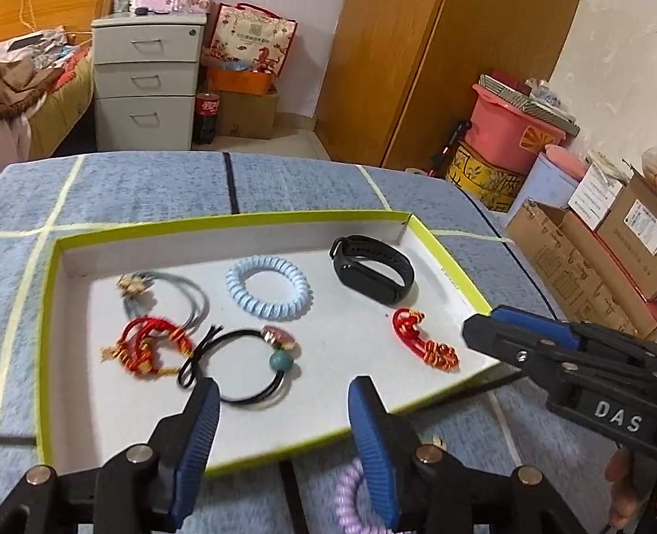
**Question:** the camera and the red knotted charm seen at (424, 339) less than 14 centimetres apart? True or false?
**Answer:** false

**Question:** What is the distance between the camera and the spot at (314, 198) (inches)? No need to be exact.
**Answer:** Somewhere near 13 inches.

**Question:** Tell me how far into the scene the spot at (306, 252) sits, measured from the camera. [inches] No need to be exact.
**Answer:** Roughly 11 inches from the viewpoint.

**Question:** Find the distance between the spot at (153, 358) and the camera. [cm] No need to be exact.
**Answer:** Estimated at 17 centimetres.

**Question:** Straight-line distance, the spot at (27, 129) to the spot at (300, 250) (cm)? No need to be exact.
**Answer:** Around 80 centimetres.

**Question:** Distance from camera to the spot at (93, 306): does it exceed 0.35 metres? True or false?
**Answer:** false

